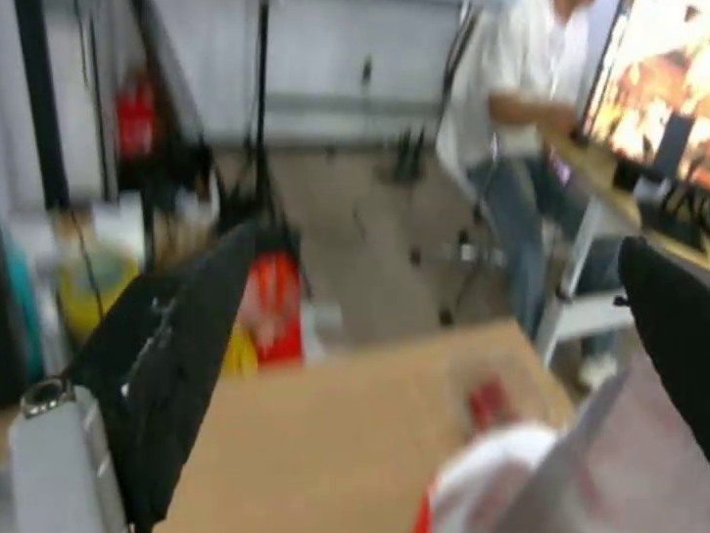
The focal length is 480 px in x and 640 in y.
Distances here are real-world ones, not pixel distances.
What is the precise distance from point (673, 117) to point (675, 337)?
1346mm

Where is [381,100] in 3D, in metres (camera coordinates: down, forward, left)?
(-0.810, 3.060, -0.177)

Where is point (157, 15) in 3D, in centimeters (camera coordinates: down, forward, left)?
(-95.2, 245.1, 99.0)

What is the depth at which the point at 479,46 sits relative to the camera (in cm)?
193.2

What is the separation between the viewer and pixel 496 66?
1.86 metres

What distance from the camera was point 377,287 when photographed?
7.119ft

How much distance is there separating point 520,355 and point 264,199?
1.66 meters

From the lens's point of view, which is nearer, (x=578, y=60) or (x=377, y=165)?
(x=578, y=60)

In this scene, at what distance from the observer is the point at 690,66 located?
112.2 cm

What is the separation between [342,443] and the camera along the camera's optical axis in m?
0.64

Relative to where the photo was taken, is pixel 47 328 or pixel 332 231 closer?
pixel 47 328

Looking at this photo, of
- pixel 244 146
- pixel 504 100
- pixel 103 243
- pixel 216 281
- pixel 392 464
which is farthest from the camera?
pixel 244 146

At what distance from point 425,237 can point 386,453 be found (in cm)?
193.6

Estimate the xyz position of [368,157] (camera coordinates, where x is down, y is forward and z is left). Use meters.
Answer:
(-0.533, 3.069, -0.095)

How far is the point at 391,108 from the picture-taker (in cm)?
311.0

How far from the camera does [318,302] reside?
2.05m

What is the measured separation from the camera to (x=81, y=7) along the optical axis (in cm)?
142.0

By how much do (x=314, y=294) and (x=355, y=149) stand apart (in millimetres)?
1238

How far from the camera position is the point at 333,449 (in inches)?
24.99

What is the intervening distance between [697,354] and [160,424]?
0.10 meters

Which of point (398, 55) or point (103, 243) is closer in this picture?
point (103, 243)

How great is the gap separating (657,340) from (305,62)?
2.90 meters

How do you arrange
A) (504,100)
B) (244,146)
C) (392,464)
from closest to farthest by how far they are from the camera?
1. (392,464)
2. (504,100)
3. (244,146)
